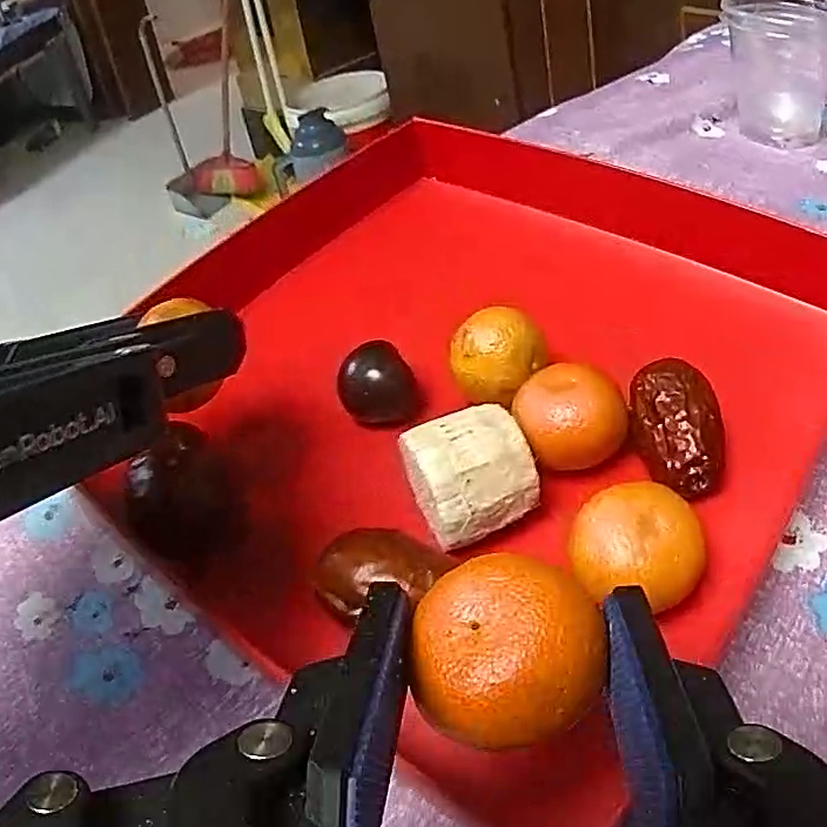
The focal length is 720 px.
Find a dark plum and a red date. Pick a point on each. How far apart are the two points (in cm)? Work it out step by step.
Dark plum: at (378, 382), depth ≈ 23.1 cm
Red date: at (678, 425), depth ≈ 20.7 cm
Gap across the image ≈ 9.2 cm
Depth gap = 23.1 - 20.7 = 2.4 cm
Straight-line distance = √(gap across the image² + depth gap²) = √(9.2² + 2.4²) = 9.5 cm
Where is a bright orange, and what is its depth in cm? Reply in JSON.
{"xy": [508, 652], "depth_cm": 10.5}
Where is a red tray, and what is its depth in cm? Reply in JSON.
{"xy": [805, 276], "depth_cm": 26.6}
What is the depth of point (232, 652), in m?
0.193
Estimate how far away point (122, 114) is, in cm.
310.1
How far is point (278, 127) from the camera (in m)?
2.004
